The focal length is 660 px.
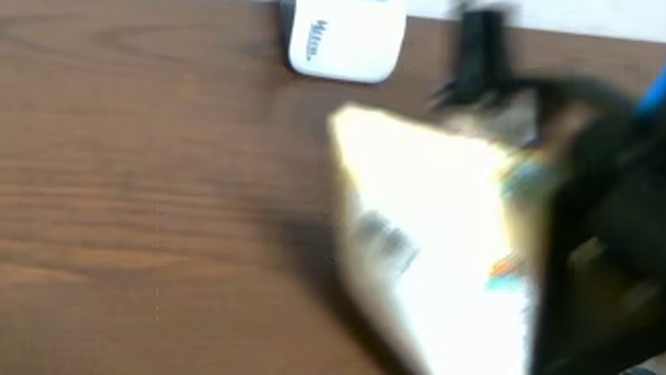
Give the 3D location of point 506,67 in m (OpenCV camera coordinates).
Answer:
(0.066, -0.046, 0.259)

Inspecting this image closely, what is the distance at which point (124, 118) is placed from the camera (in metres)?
0.410

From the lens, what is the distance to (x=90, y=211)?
0.337m

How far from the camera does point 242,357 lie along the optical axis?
292 millimetres

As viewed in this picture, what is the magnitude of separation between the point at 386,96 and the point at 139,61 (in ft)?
0.627

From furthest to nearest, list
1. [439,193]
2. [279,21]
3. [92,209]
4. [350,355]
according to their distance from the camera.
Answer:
[279,21] > [92,209] > [350,355] > [439,193]

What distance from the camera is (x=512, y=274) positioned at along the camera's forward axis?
0.262m

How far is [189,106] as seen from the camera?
1.443 ft

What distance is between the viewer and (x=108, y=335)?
0.925 feet

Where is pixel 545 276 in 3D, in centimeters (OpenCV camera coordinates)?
(7.8, 3.3, 25.0)

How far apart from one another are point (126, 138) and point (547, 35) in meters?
0.506

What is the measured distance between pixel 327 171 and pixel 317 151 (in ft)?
0.068

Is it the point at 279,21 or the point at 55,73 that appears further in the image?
the point at 279,21

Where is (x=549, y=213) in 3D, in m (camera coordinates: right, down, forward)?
(0.078, 0.009, 0.247)

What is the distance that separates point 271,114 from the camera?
0.459 m

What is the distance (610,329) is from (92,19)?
42.9 cm

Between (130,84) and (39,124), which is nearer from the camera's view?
(39,124)

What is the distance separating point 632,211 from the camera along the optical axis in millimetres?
220

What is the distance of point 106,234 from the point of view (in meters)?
0.328

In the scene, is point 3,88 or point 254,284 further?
point 3,88

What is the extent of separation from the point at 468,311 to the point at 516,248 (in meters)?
0.032

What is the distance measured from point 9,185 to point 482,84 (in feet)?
0.800

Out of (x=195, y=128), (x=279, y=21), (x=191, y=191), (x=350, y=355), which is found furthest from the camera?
(x=279, y=21)
